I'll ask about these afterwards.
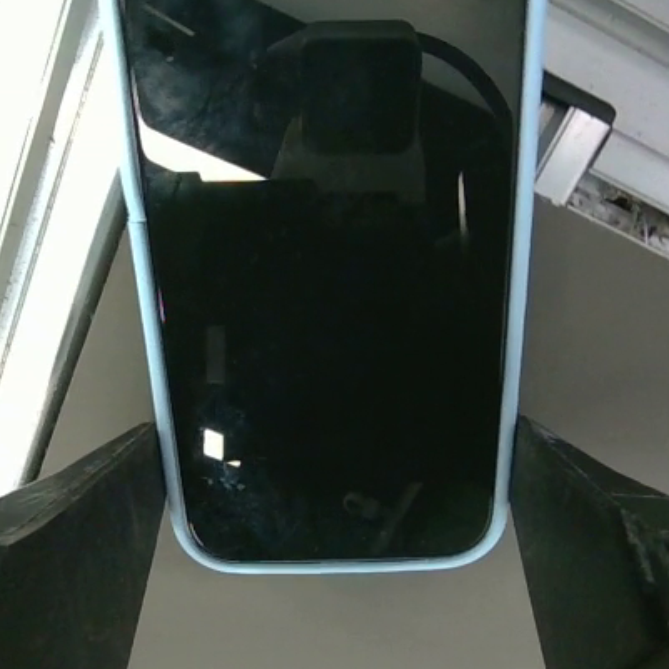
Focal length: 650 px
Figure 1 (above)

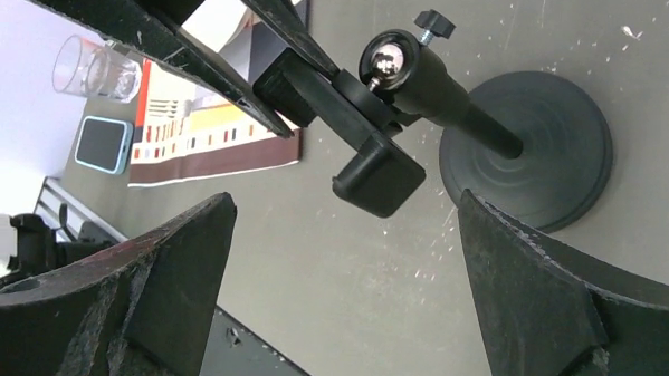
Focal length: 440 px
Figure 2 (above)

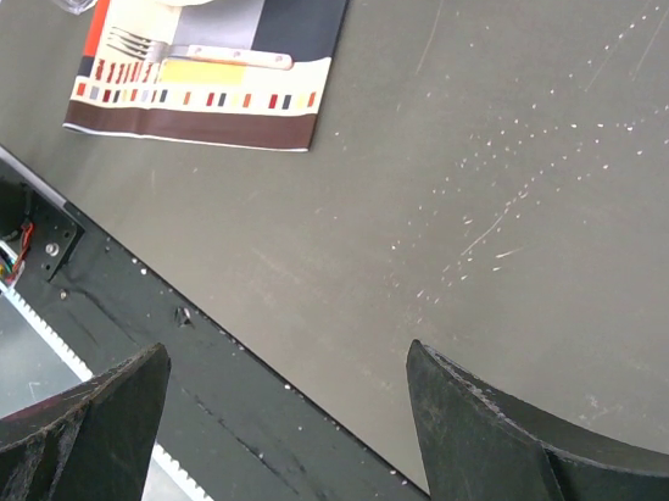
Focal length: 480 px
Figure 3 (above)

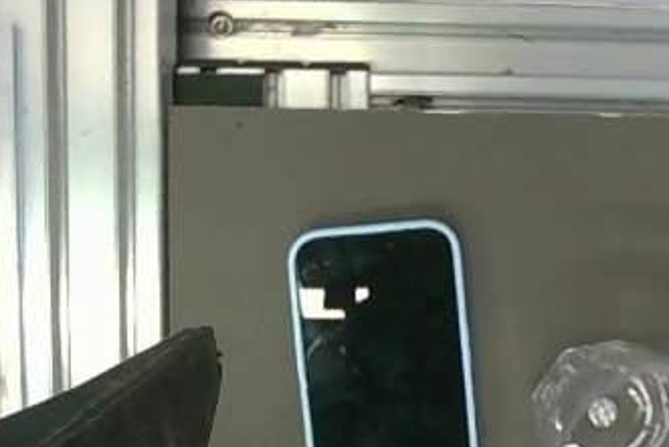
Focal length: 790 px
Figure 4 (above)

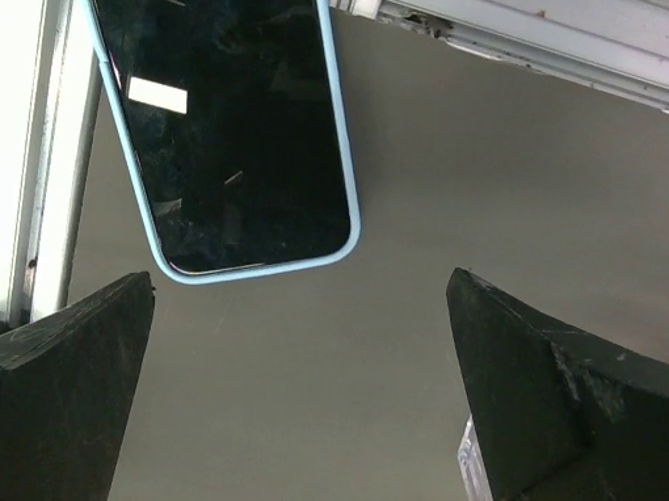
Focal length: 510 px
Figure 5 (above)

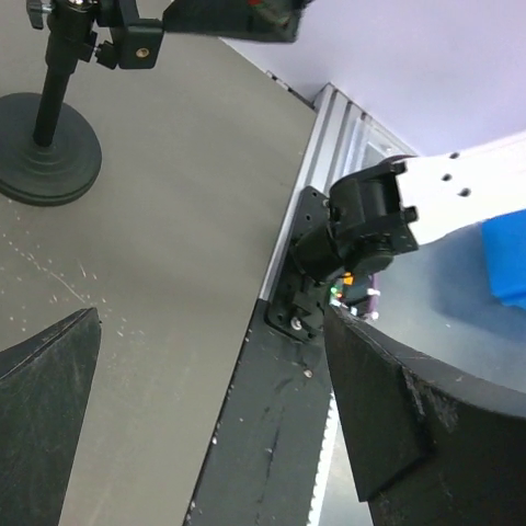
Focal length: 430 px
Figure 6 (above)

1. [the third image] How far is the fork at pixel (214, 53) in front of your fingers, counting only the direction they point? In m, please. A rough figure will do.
0.40 m ahead.
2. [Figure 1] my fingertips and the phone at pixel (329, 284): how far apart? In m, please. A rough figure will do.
That's about 0.04 m.
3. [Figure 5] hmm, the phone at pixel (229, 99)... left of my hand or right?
Left, judging by the image.
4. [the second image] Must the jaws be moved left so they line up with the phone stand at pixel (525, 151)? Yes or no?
no
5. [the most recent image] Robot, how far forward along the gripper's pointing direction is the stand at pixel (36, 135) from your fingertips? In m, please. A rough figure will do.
0.24 m forward.
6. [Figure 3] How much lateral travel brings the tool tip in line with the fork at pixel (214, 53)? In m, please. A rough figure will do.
For the fork at pixel (214, 53): 0.08 m to the left.
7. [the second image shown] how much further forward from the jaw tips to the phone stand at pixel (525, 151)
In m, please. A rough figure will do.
Roughly 0.10 m ahead of the tips.
